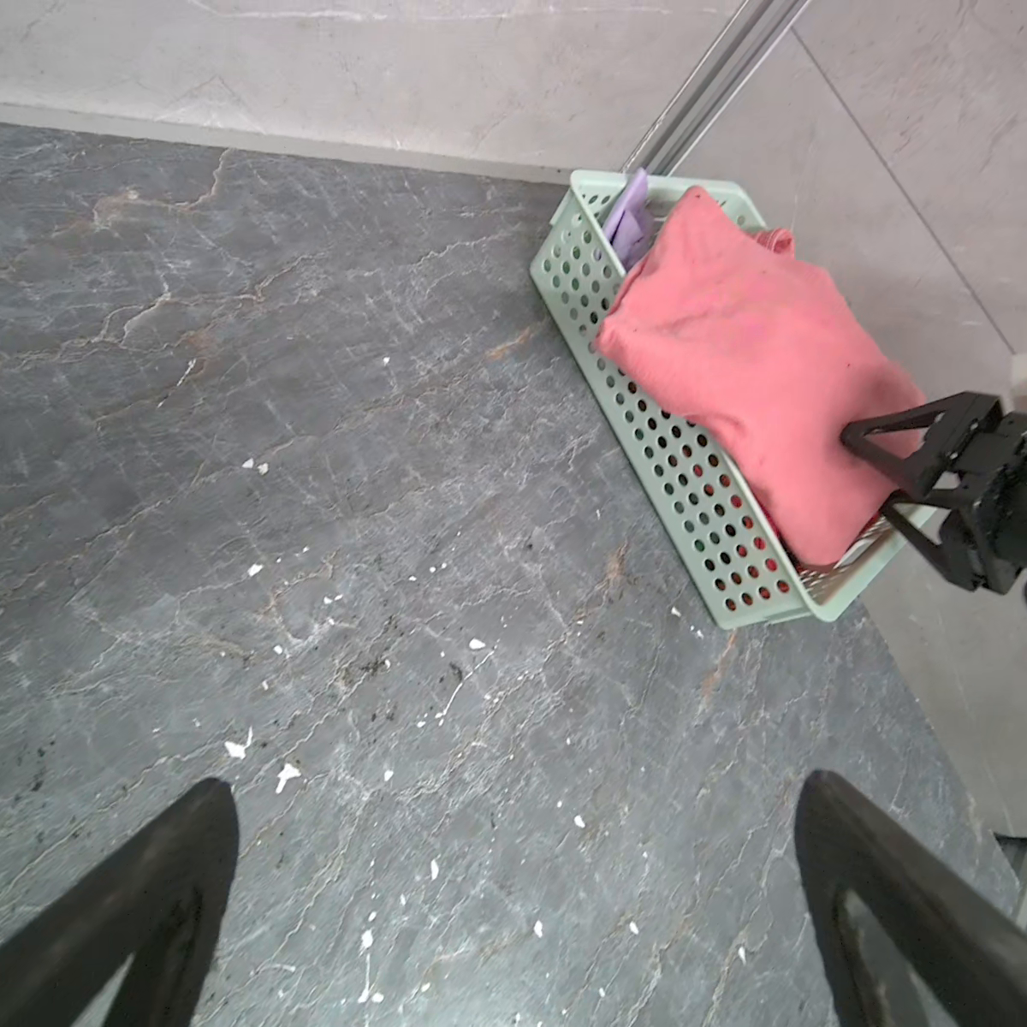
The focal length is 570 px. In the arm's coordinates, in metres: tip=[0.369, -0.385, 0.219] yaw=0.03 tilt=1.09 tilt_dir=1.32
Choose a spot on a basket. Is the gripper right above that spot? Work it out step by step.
Basket: at (756, 586)
Going straight down, the gripper lands at: (289, 851)
Gap right in the picture ≈ 0.264 m
Gap up in the picture ≈ 0.144 m
Picture right, in the arm's axes = (cos(yaw), sin(yaw)) = (cos(0.03), sin(0.03)) = (1.000, 0.030)
Picture up, in the arm's axes = (-sin(yaw), cos(yaw)) = (-0.030, 1.000)
Move = gap right * picture right + gap up * picture up = 0.264 * (1.000, 0.030) + 0.144 * (-0.030, 1.000) = (0.260, 0.152) m
Target = tip + move = (0.369, -0.385) + (0.260, 0.152) = (0.629, -0.233) m
Distance to move = sqrt(0.260^2 + 0.152^2) = 0.301 m
Lined up (within 0.02 m)? 0.301 >= 0.02, so no
